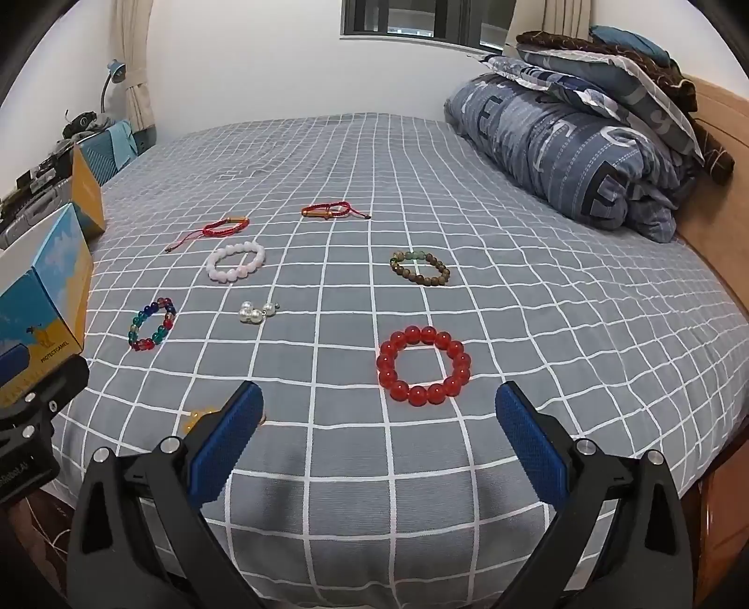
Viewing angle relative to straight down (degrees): 49 degrees
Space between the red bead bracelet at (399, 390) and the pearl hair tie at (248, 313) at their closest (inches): 3.9 inches
